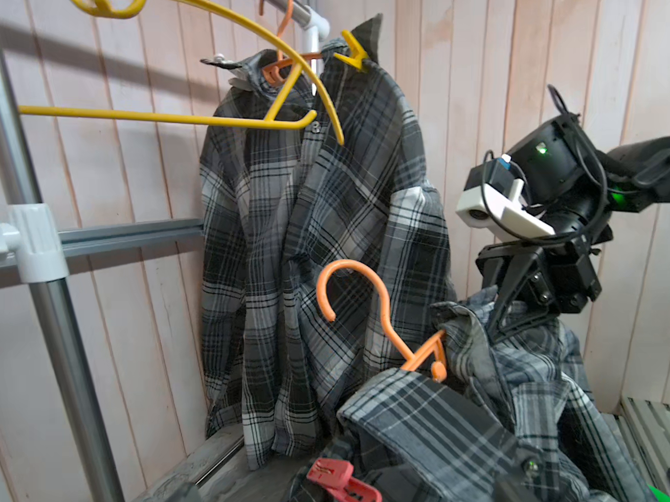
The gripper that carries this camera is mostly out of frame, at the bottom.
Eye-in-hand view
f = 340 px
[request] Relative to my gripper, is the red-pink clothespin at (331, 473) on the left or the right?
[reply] Left.
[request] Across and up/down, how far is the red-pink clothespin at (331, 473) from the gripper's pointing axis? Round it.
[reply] 1 cm to the left and 9 cm down.
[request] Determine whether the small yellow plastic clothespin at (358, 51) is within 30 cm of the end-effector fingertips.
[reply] No.
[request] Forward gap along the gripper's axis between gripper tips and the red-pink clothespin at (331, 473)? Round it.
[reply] Roughly 8 cm.
